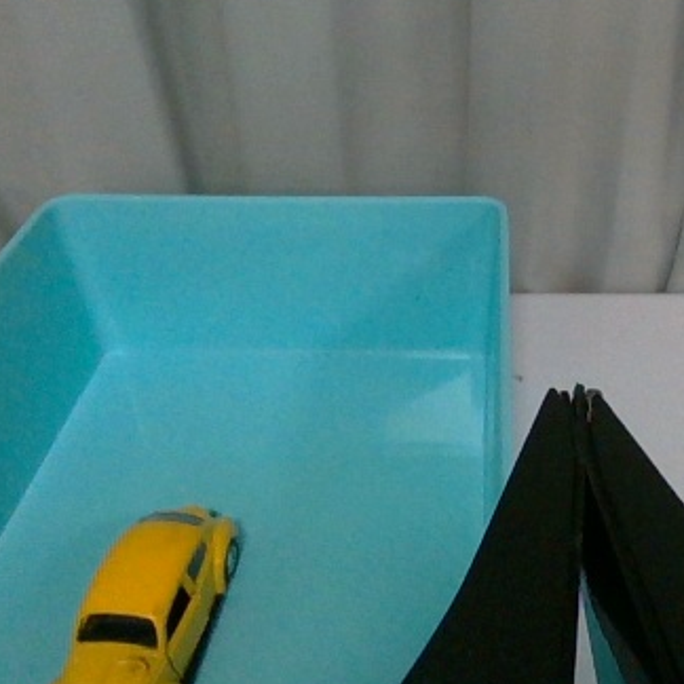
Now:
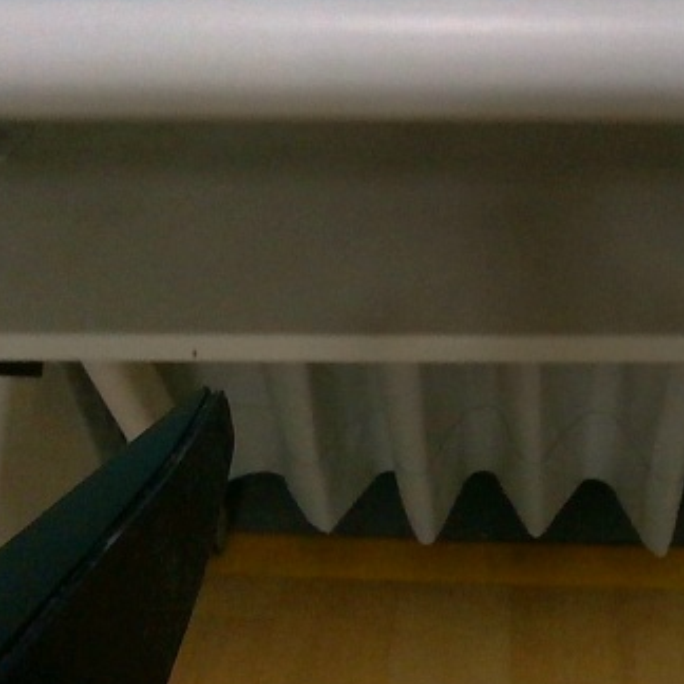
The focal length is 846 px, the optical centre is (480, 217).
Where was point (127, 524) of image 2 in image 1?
on the gripper
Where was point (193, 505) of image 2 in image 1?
on the gripper
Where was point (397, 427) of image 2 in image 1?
hidden
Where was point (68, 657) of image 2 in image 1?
on the gripper
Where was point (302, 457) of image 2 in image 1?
hidden
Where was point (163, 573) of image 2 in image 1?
on the gripper
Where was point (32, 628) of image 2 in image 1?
on the gripper
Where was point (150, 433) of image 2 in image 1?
on the gripper
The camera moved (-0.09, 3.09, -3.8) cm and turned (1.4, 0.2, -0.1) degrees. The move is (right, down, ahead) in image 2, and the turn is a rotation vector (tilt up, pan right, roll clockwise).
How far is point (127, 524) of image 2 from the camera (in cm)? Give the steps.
Match in image 1: it moves with the camera, so can't triangulate
Estimated depth ≈ 7.6 cm
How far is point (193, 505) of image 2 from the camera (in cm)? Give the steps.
Match in image 1: it moves with the camera, so can't triangulate
Estimated depth ≈ 8.9 cm
